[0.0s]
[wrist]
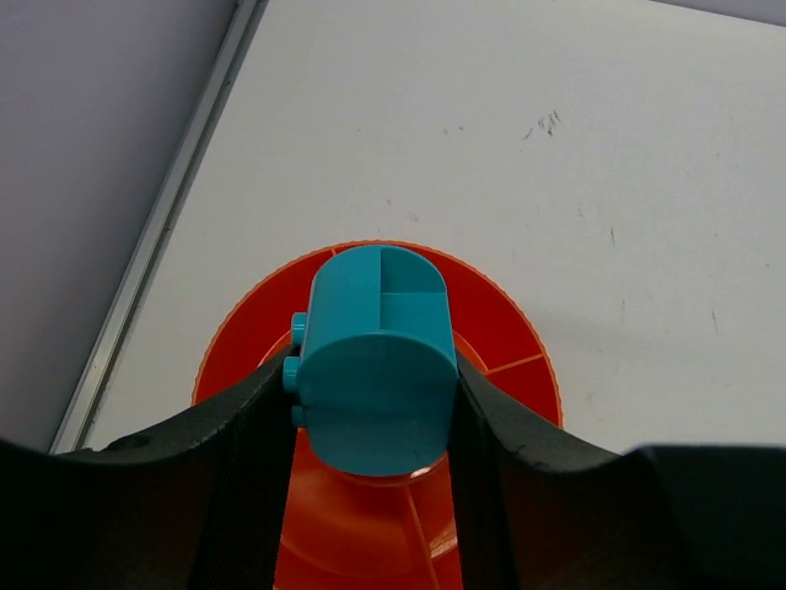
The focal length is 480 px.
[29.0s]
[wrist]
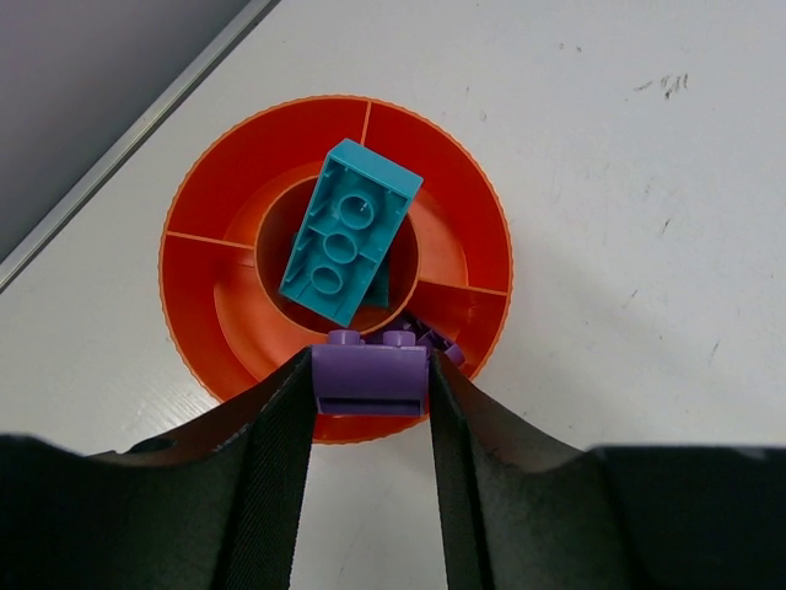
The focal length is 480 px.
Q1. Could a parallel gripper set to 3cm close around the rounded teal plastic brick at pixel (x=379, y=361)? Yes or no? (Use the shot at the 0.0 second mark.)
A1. no

